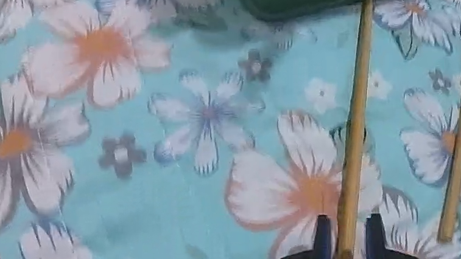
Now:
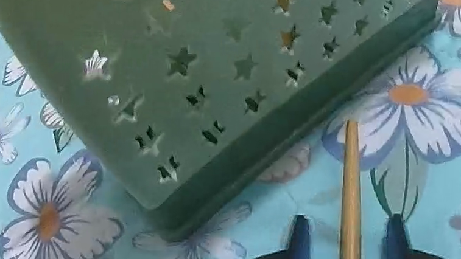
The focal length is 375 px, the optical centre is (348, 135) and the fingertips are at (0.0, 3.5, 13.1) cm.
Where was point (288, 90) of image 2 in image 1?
out of view
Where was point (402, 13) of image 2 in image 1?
out of view
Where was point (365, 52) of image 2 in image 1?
out of view
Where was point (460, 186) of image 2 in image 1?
[435, 60]
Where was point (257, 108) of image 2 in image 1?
out of view
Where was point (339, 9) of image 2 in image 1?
out of view
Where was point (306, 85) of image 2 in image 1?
out of view
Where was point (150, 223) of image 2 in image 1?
[246, 5]
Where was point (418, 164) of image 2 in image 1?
[417, 40]
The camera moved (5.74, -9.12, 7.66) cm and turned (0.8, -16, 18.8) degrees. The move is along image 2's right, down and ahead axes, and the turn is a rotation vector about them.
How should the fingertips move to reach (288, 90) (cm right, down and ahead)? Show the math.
Same point in image 1: out of view, so can't triangulate
Depth ≈ 13.6 cm
Right of the camera = (x − centre x) × depth ÷ focal length = (288 − 348) × 13.6 ÷ 375 = -2.2 cm
Down from the camera = (y − centre y) × depth ÷ focal length = (90 − 135) × 13.6 ÷ 375 = -1.6 cm
Offset = (right, down, depth) − fingertips = (-2.2, -1.6, 13.6) − (0.0, 3.5, 13.1) = (-2.2, -5.1, 0.5) cm
If I closed now, would that point be between the fingertips? no
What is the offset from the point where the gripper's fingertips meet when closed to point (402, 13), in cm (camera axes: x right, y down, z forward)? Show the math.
Same point in image 1: out of view, so can't triangulate
Depth ≈ 17.0 cm
Right of the camera ≈ 2.5 cm
Down from the camera ≈ -5.8 cm
Offset = (right, down, depth) − fingertips = (2.5, -5.8, 17.0) − (0.0, 3.5, 13.1) = (2.5, -9.3, 3.9) cm
If I closed now, would that point be between the fingertips? no
